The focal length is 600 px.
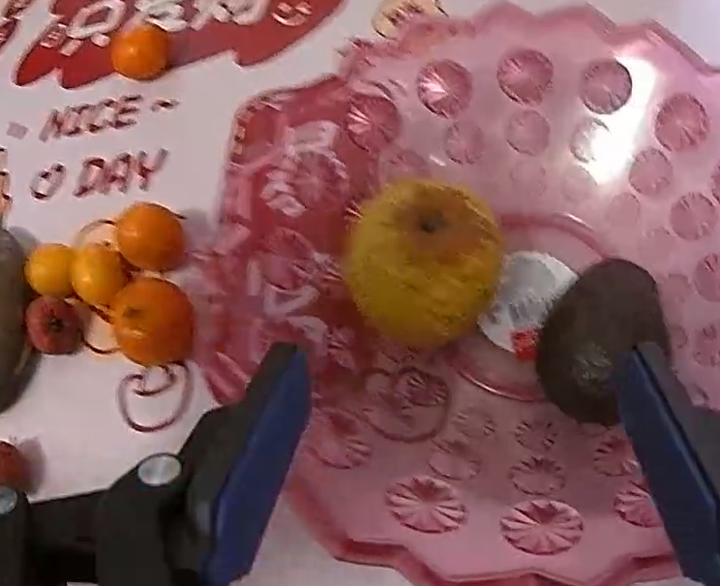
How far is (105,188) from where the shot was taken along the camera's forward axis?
371 mm

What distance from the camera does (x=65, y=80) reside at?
0.44 m

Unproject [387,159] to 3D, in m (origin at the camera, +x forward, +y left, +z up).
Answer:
(0.295, -0.013, 0.067)

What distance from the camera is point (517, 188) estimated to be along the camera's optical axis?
29.8cm

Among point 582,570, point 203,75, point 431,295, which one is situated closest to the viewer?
point 582,570

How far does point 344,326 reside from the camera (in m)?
0.28

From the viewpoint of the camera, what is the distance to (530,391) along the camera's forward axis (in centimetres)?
25.8

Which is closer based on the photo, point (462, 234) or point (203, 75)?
point (462, 234)

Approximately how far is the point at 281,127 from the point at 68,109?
0.26 meters

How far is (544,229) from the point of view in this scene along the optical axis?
0.958ft

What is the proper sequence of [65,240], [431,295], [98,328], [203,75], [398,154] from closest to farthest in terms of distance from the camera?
[431,295], [398,154], [98,328], [65,240], [203,75]

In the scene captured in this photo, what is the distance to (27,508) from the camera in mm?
77

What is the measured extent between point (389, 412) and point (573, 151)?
0.533ft

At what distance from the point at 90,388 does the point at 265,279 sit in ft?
0.45

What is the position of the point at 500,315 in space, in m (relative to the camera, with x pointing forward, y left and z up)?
(0.276, -0.066, -0.011)

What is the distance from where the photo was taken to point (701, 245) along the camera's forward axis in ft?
0.81

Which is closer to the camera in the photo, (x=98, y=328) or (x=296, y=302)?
(x=296, y=302)

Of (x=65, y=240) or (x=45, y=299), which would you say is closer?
(x=45, y=299)

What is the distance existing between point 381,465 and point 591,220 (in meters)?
0.16

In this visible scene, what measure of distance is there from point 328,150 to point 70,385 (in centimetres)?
20.0

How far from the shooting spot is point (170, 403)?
0.30 meters

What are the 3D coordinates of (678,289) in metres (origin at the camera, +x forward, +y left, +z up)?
(0.251, -0.149, -0.002)

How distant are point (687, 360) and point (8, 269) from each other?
37.7cm
